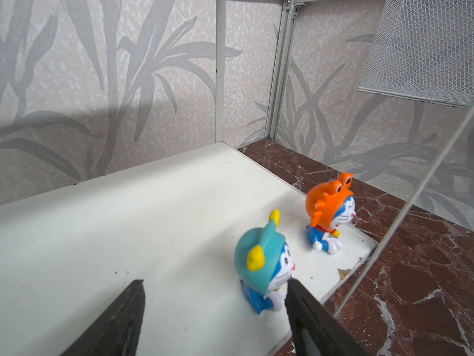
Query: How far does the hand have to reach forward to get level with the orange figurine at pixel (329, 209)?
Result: Approximately 0.036 meters.
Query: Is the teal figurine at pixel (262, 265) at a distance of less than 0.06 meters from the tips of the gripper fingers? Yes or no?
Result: Yes.
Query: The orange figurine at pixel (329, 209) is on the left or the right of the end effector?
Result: Right.
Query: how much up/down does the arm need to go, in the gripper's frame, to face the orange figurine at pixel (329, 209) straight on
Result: 0.018 meters up.
